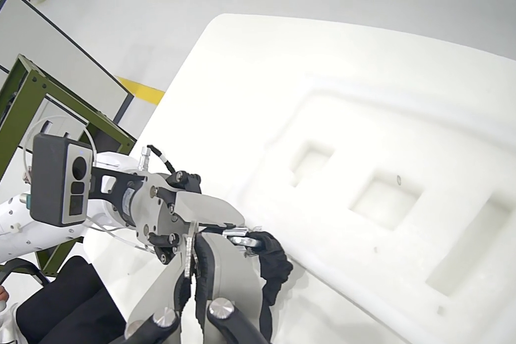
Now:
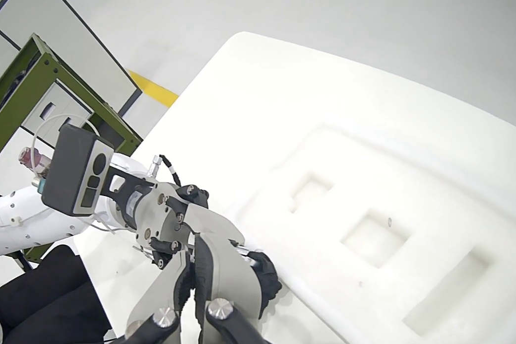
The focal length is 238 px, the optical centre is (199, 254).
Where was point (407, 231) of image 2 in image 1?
[419, 187]
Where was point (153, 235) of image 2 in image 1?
[151, 230]
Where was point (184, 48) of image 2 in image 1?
[168, 45]
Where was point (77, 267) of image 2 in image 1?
[91, 275]
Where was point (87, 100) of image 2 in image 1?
[79, 111]
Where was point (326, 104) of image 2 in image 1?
[315, 71]
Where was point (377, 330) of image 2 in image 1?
[399, 296]
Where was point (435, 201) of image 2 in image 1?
[445, 151]
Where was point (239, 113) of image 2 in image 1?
[228, 96]
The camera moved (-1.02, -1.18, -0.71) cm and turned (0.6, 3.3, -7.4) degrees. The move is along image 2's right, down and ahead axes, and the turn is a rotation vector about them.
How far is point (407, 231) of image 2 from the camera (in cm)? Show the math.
Same point in image 1: (419, 187)
Lens distortion: too large to triangulate
Depth by eye ≈ 23.3 cm
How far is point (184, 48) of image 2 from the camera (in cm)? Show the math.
Same point in image 1: (168, 45)
Lens distortion: too large to triangulate
Depth by eye ≈ 163.3 cm
